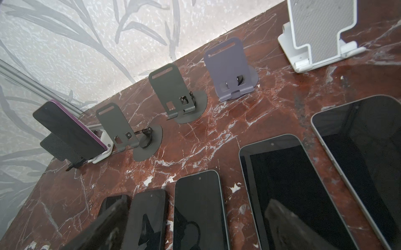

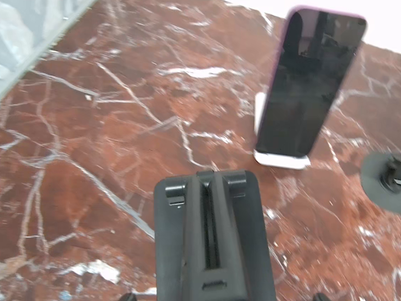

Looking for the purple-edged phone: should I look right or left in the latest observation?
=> Right
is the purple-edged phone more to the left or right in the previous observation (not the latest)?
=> Left
